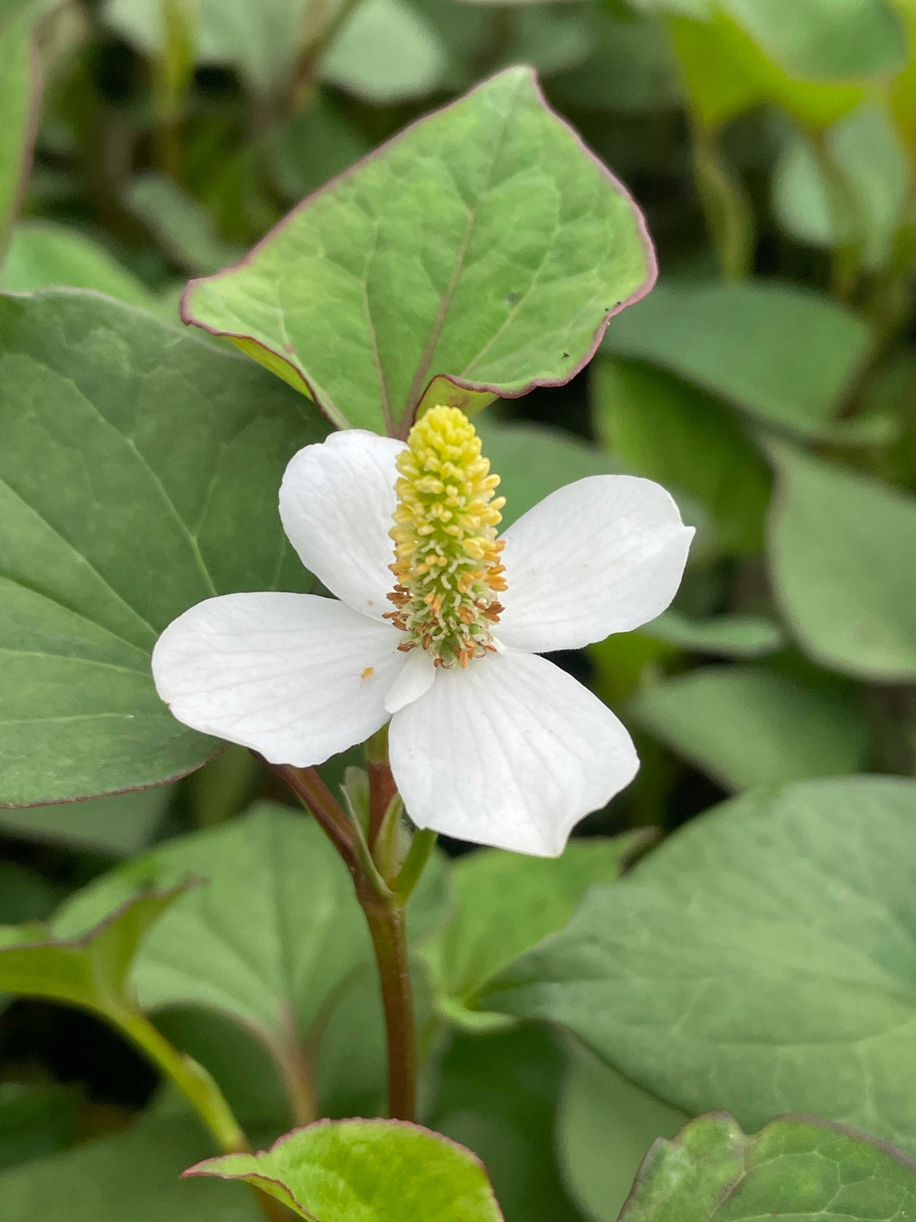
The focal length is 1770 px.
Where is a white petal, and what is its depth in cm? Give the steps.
Pixel: (508, 753)
Opposite edges: (391, 753), (635, 755)
Size in the image = √((635 − 391)² + (755 − 753)²) = 244 px
Real size ≈ 1.5 cm
Distance from the camera = focal length × real size ÷ size in the image = 1770 × 1.5 ÷ 244 = 10.9 cm
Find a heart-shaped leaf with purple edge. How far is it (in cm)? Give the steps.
Pixel: (438, 266)
Opposite edges: (241, 346), (625, 192)
Size in the image = √((625 − 241)² + (346 − 192)²) = 414 px
Real size ≈ 2.8 cm
Distance from the camera = focal length × real size ÷ size in the image = 1770 × 2.8 ÷ 414 = 12.0 cm
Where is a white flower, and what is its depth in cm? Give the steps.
Pixel: (438, 632)
Opposite edges: (160, 639), (665, 606)
Size in the image = √((665 − 160)² + (639 − 606)²) = 506 px
Real size ≈ 3.2 cm
Distance from the camera = focal length × real size ÷ size in the image = 1770 × 3.2 ÷ 506 = 11.2 cm
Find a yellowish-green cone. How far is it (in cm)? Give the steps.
Pixel: (446, 541)
Opposite edges: (444, 407), (449, 664)
Size in the image = √((449 − 444)² + (664 − 407)²) = 257 px
Real size ≈ 1.6 cm
Distance from the camera = focal length × real size ÷ size in the image = 1770 × 1.6 ÷ 257 = 11.0 cm
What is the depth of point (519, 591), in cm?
11.5
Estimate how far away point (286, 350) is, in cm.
11.7
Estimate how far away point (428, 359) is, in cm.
12.0
